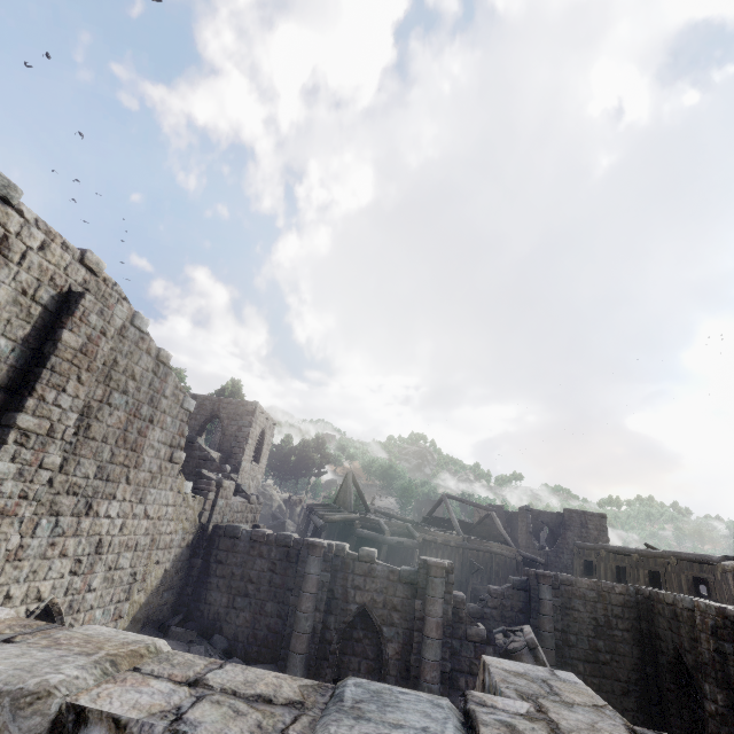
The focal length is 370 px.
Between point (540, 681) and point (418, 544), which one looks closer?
point (540, 681)

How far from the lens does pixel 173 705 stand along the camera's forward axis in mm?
1610

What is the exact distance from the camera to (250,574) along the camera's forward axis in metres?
14.6

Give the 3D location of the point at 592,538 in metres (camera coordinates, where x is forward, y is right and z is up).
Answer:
(34.78, 21.36, -16.25)

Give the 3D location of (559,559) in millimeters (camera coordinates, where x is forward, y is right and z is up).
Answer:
(33906, 17748, -17748)

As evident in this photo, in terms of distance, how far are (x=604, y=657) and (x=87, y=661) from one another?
72.1 feet

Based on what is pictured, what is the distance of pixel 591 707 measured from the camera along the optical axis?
2.33 meters

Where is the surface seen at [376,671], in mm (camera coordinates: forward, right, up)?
(13125, 349, -10890)

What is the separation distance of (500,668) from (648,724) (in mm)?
20609

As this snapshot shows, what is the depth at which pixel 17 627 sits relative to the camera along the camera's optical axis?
2193 millimetres

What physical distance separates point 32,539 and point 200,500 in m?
6.69

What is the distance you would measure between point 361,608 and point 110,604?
8.19m

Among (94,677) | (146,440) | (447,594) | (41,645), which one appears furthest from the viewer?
(447,594)

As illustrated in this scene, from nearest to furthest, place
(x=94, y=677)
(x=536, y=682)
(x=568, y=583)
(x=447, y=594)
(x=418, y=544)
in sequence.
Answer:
1. (x=94, y=677)
2. (x=536, y=682)
3. (x=447, y=594)
4. (x=568, y=583)
5. (x=418, y=544)

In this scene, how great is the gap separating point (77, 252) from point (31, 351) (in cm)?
259

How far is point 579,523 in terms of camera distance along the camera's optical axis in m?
35.2

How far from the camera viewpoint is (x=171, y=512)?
43.6 ft

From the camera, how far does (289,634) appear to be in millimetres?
13430

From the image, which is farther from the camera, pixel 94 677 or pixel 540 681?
pixel 540 681

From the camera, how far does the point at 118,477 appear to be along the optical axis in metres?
10.8

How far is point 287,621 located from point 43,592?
791cm

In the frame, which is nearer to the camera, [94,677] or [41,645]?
[94,677]

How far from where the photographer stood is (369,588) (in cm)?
1395
